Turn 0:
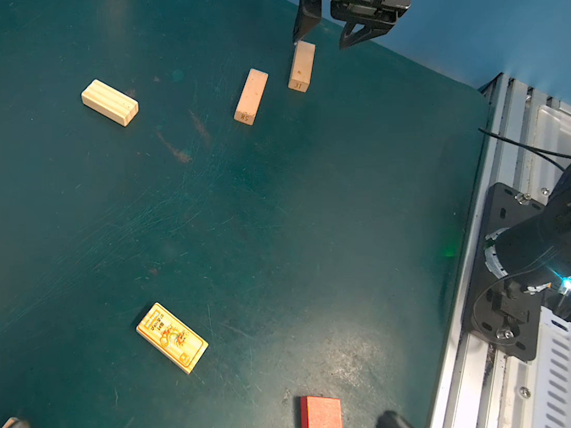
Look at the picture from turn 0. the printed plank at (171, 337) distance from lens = 28.6 centimeters
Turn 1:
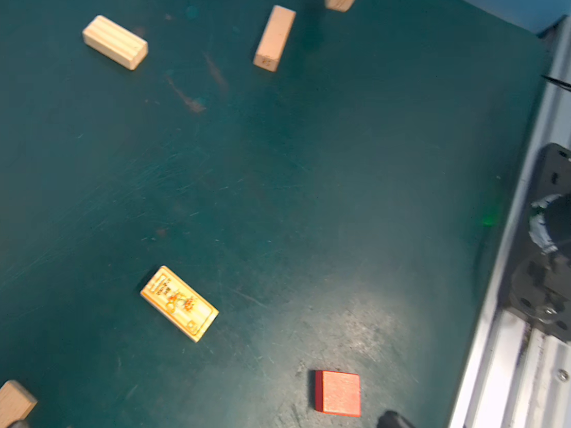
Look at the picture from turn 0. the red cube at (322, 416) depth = 30.6 centimeters
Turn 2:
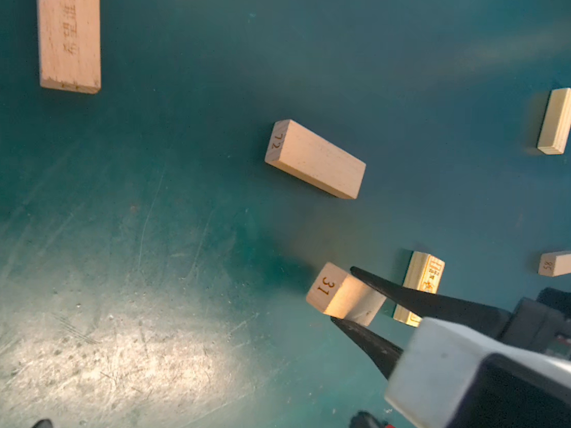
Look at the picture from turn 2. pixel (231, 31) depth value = 20.0 centimeters
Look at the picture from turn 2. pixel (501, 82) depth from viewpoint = 40.4 centimeters
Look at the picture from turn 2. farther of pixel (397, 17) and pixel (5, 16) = Pixel (397, 17)
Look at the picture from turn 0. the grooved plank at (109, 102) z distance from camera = 36.7 centimeters
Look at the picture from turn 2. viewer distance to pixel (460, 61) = 35.3 centimeters
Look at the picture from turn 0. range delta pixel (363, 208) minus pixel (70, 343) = 17.9 centimeters
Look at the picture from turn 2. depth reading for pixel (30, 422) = 14.7 centimeters
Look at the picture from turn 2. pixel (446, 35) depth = 33.5 centimeters
